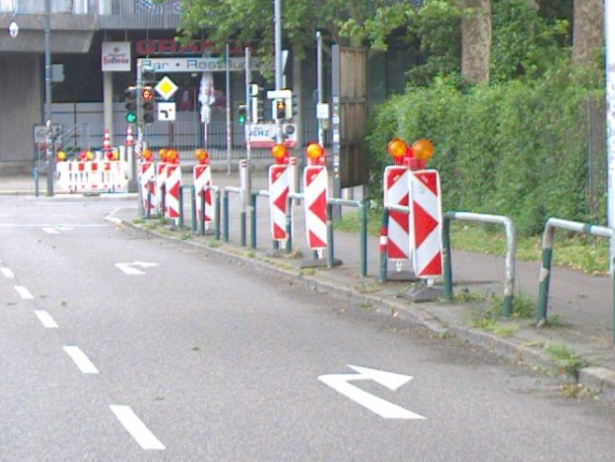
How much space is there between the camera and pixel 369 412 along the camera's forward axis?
62.6 ft

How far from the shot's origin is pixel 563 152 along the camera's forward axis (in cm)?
4641

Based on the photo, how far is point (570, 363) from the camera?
917 inches

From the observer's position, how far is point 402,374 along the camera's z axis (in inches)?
899
